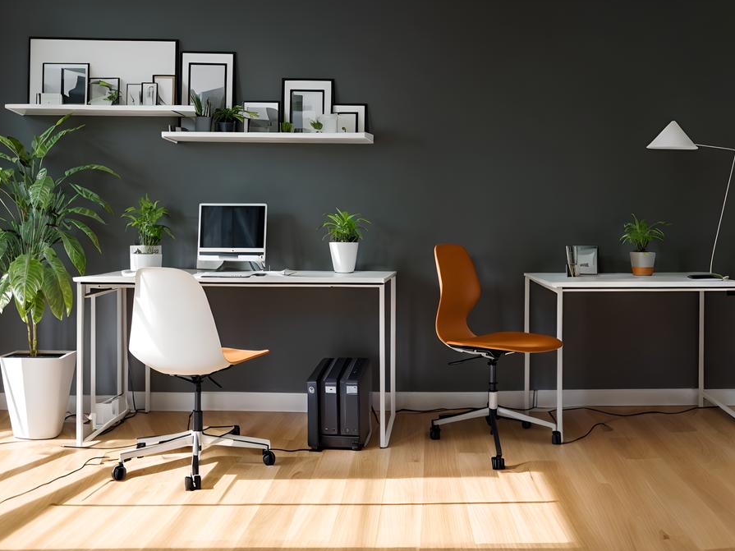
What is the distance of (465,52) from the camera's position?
171 inches

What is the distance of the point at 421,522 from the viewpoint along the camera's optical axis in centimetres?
283

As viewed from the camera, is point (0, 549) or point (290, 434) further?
point (290, 434)

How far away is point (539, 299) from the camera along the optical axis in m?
4.39

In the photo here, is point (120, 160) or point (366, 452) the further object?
point (120, 160)

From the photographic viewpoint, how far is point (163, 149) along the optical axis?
15.0ft

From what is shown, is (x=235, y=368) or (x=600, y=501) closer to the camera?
(x=600, y=501)

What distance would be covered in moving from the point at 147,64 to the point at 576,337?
299 cm

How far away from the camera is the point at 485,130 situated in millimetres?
4369

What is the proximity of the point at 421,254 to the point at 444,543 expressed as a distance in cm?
208

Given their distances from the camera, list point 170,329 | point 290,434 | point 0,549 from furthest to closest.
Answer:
point 290,434
point 170,329
point 0,549

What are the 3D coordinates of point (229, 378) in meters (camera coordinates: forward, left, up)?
(4.62, 0.79, -0.60)

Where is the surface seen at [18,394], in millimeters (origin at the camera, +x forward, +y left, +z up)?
(4111, 1720, -582)

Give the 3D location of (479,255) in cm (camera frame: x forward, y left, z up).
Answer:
(442, -66, 12)

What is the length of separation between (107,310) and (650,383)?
10.6ft

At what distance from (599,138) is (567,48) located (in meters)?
0.58

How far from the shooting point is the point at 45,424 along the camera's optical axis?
4131mm

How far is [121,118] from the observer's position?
4.59 m

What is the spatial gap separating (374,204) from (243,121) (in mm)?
878

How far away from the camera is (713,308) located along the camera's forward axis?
4322mm

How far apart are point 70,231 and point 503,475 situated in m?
2.89

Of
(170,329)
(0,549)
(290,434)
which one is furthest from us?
(290,434)

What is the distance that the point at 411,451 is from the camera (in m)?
3.72
